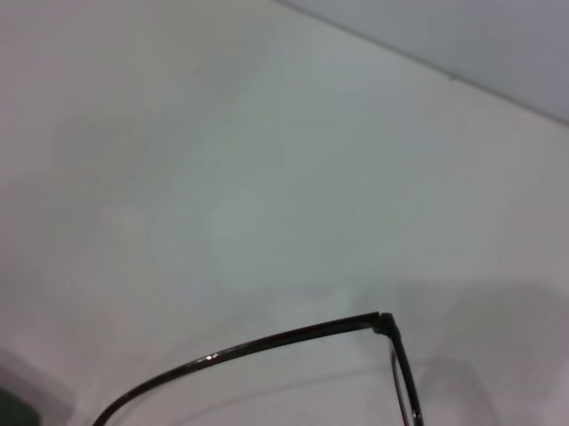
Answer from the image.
* **range the surface at (x=12, y=343) to the surface at (x=155, y=382):** 7.9 cm
* **the surface at (x=155, y=382) observed depth:** 26.7 cm
* **lens-to-surface at (x=140, y=351) distance:** 27.5 cm
